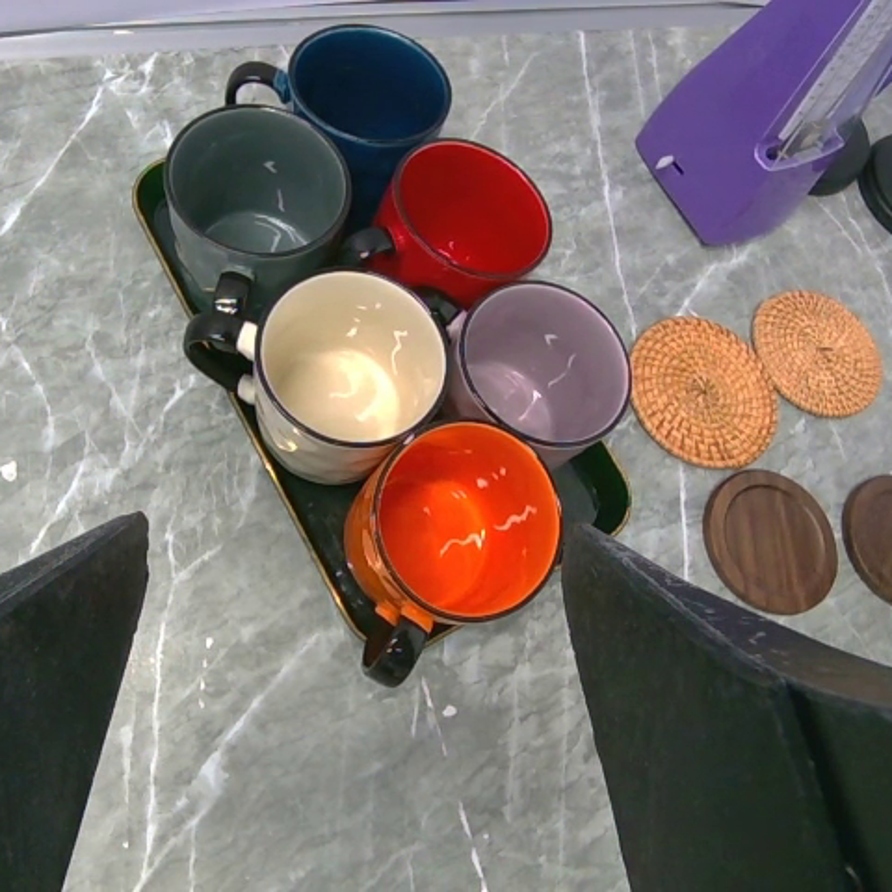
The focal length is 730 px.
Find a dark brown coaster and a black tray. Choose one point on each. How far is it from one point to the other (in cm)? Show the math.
Dark brown coaster: pixel (766, 530), depth: about 44.3 cm
Black tray: pixel (593, 484), depth: about 42.9 cm
Offset across the image: about 11.5 cm
Depth offset = 44.3 - 42.9 = 1.4 cm
Straight-line distance = sqrt(offset across the image^2 + depth offset^2) = sqrt(11.5^2 + 1.4^2) = 11.6 cm
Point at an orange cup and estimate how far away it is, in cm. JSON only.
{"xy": [452, 530], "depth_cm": 39.2}
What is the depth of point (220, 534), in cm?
38.2
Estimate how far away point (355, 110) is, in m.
0.43
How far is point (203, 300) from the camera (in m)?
0.41
